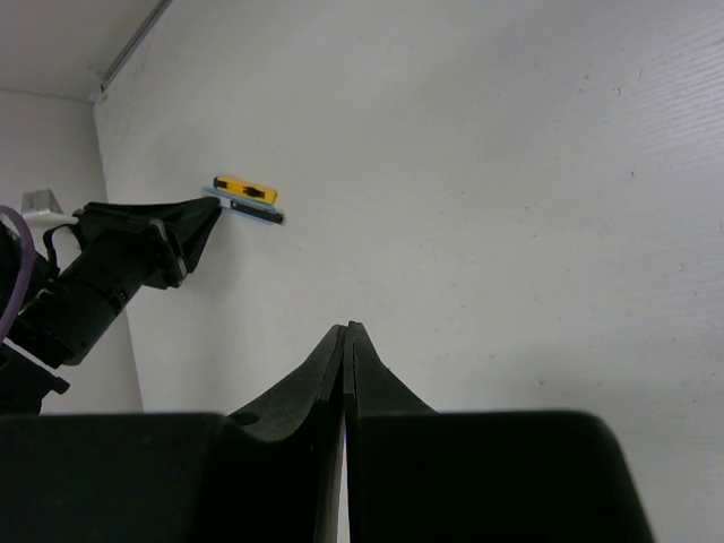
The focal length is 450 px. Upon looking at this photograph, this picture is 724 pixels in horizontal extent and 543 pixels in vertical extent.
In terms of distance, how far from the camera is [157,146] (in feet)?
1.918

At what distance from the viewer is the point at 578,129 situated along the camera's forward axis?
9.69 inches

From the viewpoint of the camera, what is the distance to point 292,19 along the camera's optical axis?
38.9 cm

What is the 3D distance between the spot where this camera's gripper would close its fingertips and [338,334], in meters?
0.016

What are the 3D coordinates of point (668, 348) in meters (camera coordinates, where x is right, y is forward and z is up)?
(0.157, 0.228, -0.038)

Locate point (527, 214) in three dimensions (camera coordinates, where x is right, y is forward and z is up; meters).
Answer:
(0.099, 0.270, 0.037)

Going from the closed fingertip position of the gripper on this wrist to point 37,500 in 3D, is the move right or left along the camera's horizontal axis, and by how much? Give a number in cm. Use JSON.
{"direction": "left", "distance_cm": 1.6}

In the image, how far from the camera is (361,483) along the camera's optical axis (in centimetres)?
3.0

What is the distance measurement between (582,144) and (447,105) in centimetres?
9.3

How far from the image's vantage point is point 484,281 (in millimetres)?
294

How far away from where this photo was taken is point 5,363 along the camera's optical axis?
304 millimetres

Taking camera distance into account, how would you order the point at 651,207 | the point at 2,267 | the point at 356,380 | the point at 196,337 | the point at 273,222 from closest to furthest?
the point at 356,380, the point at 651,207, the point at 2,267, the point at 273,222, the point at 196,337

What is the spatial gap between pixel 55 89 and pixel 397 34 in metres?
0.658

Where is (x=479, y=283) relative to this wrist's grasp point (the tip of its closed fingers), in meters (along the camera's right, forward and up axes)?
(0.081, 0.147, 0.013)

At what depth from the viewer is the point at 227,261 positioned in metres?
0.497

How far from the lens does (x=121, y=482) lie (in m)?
0.030

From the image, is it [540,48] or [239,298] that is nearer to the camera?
[540,48]

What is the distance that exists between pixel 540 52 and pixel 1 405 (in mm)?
411

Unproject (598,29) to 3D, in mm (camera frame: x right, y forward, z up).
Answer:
(125, 235, 130)

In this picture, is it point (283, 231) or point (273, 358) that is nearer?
point (283, 231)

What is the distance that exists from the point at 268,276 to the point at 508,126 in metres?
0.272

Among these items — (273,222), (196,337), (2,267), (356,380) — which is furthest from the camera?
(196,337)

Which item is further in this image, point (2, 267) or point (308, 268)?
point (308, 268)

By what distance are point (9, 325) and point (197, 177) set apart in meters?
0.268

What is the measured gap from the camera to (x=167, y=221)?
0.419 meters

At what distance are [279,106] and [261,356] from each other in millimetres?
251

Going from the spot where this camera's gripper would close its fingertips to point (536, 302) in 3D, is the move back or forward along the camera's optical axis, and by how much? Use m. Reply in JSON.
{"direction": "forward", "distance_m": 0.123}
